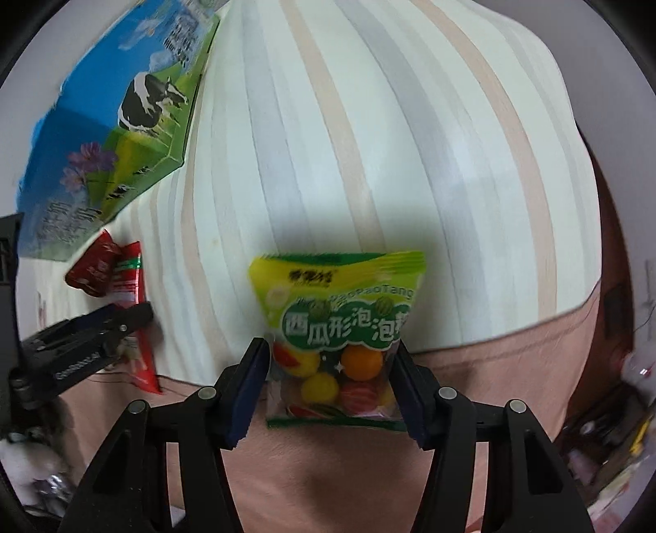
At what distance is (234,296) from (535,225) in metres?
0.16

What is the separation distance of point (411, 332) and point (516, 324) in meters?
0.06

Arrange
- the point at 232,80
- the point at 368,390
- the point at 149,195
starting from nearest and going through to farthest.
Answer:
the point at 368,390 → the point at 232,80 → the point at 149,195

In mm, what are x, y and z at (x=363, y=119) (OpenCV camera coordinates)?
(18, -75, 103)

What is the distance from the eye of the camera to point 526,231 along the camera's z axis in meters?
0.09

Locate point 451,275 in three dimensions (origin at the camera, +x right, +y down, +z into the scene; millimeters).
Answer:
(55, -1, 103)

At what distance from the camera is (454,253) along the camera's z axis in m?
0.10

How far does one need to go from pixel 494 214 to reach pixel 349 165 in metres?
0.07

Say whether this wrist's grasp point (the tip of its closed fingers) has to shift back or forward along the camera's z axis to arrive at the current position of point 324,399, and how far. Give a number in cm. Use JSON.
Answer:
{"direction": "back", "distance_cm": 3.8}

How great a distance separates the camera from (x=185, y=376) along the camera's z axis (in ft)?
0.48

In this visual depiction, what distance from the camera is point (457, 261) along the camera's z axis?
101mm

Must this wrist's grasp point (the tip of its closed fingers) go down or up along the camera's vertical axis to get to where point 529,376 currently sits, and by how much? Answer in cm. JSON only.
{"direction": "down", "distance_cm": 2.1}

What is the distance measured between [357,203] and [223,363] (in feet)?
0.38

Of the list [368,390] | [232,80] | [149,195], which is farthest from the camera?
[149,195]

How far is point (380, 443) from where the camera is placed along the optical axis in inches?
4.73

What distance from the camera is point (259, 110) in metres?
0.12

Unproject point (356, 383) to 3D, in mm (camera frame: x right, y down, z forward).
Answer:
(11, 41, 90)

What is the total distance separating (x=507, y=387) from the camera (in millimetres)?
104

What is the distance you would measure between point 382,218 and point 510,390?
0.12 m

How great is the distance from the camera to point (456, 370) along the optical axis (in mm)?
108

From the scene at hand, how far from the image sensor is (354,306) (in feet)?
0.29

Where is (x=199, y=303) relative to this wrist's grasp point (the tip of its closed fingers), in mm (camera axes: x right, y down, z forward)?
(-76, -21, 7)

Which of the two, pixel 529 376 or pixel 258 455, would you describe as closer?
pixel 529 376

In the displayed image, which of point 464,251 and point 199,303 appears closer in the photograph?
point 464,251

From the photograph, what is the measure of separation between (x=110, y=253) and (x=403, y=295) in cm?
21.6

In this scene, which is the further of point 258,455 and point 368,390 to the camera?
point 258,455

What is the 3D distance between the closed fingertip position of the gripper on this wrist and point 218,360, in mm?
68
